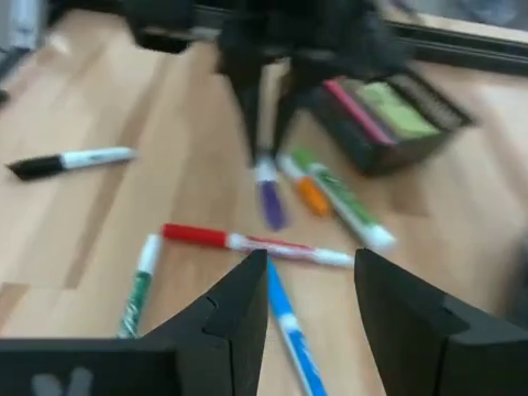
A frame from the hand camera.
**Question:** If the image is given a quarter turn clockwise, would the blue-capped white marker @ (282, 308) end up above or below the green marker @ (380, 241)?
**Answer:** Above.

**Question:** For a loop over y counting down from height-1 in top-left-origin pixel coordinates, which is reached first, the blue-capped white marker @ (282, 308) or the orange marker @ (311, 194)?
**Answer:** The blue-capped white marker.

**Question:** Suppose a bug flipped the camera feed horizontally. Would the green marker @ (380, 241) then show up to the left or right of the blue-capped white marker @ (282, 308)?
**Answer:** Left.

